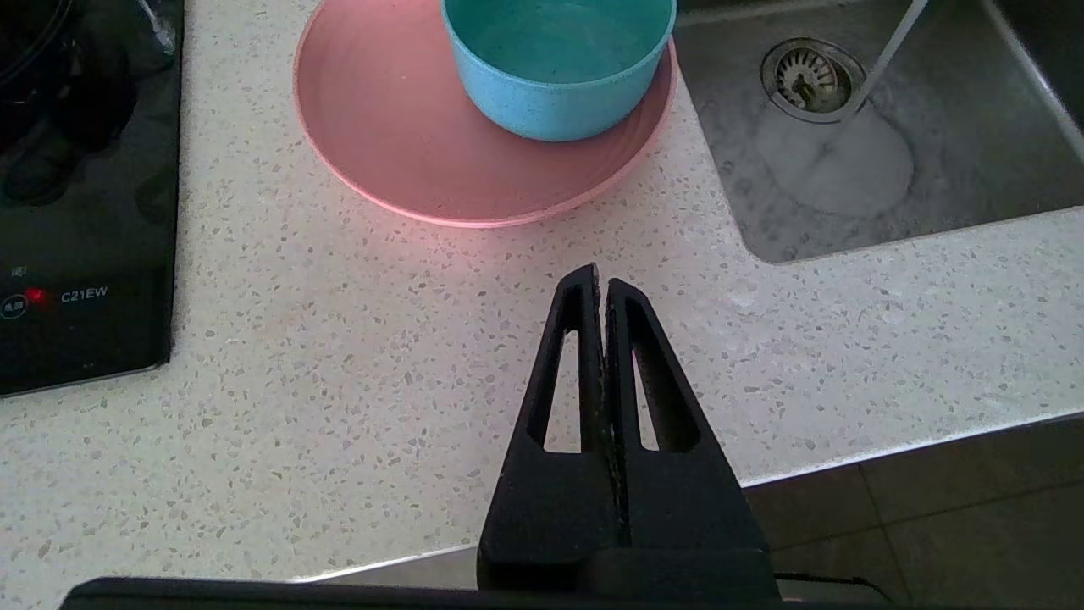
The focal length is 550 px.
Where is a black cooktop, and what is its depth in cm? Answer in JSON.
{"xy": [88, 49], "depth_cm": 33.2}
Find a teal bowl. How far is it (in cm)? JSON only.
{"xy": [555, 56], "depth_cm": 31.1}
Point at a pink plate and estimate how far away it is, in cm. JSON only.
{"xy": [404, 138], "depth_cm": 29.6}
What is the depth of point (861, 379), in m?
0.264
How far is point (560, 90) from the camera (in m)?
0.251
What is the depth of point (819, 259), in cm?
28.7
